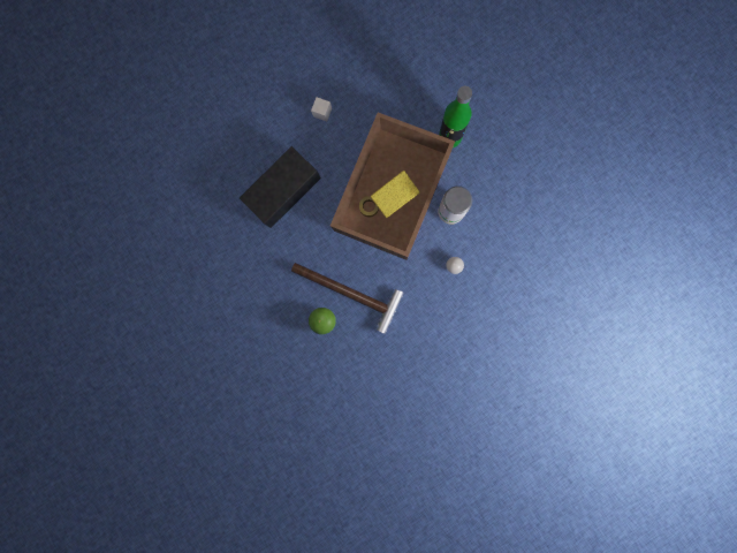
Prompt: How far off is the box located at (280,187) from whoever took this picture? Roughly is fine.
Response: Approx. 1084 mm.

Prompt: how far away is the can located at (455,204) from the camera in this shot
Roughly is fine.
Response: Approx. 997 mm.

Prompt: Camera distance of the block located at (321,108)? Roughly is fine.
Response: Approx. 1119 mm.

